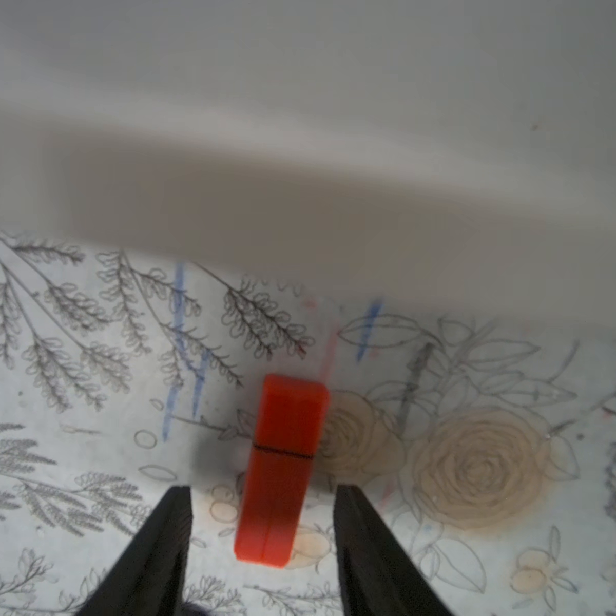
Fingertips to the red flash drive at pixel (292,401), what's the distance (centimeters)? The distance from the fingertips to the red flash drive is 3.1 centimeters.
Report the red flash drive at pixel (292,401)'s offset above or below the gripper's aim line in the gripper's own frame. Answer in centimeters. The TCP, moving up or down in the tool frame to center on the red flash drive at pixel (292,401), needs to go 3.0 centimeters up.
